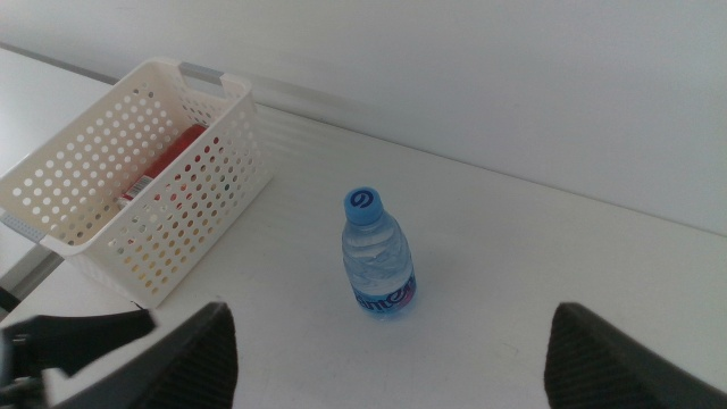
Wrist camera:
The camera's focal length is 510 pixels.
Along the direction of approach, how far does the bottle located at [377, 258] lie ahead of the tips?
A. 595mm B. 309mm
B.
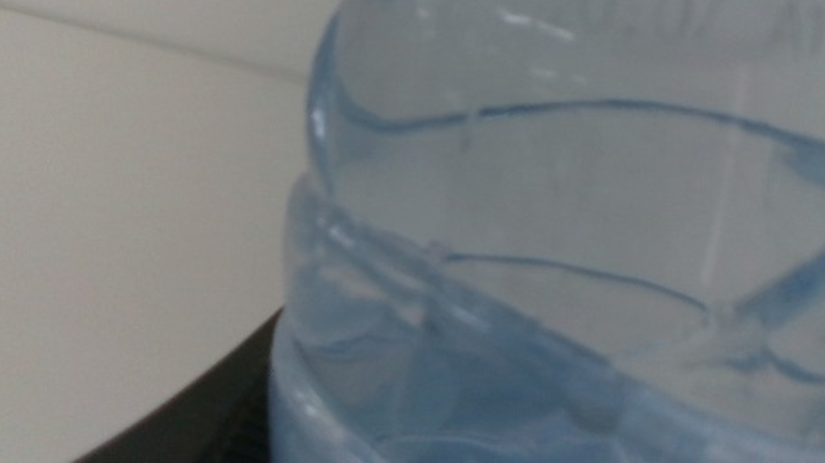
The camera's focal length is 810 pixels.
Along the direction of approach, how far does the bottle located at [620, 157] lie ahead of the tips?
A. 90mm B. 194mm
B.
